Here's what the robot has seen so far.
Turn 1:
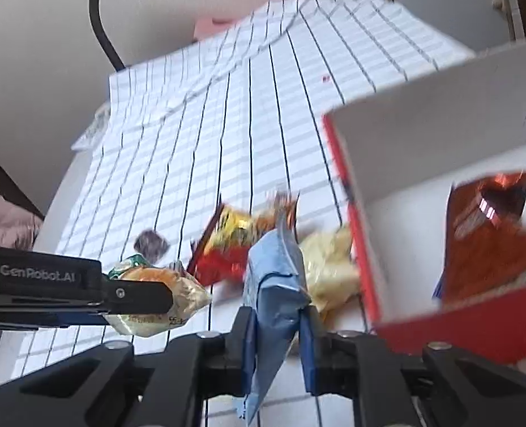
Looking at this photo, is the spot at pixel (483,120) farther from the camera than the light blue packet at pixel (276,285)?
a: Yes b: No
a
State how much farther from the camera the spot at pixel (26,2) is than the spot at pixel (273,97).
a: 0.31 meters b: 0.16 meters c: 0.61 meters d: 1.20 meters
a
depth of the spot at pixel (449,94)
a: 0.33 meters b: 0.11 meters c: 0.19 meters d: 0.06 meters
a
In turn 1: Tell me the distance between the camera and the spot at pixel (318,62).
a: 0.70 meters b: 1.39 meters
a
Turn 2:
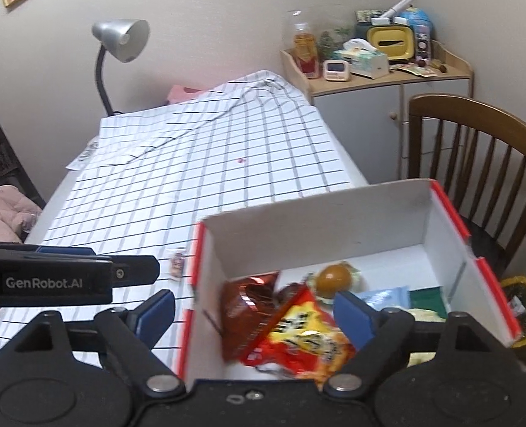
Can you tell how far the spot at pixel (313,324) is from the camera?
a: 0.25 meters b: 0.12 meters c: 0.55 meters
a
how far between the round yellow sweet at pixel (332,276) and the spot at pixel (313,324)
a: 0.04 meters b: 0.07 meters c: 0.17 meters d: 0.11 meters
d
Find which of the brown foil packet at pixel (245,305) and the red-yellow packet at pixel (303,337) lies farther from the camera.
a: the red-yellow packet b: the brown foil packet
b
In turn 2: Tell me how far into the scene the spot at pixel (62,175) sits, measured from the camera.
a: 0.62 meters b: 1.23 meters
b
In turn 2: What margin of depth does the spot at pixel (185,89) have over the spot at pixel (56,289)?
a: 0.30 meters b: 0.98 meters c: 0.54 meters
b
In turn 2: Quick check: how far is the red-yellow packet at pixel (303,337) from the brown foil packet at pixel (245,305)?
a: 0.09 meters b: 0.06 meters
a
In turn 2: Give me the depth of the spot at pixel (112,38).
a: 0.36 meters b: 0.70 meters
b
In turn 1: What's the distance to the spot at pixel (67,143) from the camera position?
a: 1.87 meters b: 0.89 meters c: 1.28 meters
c
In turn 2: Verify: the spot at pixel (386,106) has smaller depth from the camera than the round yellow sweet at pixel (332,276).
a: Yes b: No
b
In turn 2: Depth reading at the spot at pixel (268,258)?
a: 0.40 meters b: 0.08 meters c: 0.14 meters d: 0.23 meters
a
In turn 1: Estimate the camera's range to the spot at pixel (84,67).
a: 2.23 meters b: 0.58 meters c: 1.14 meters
c
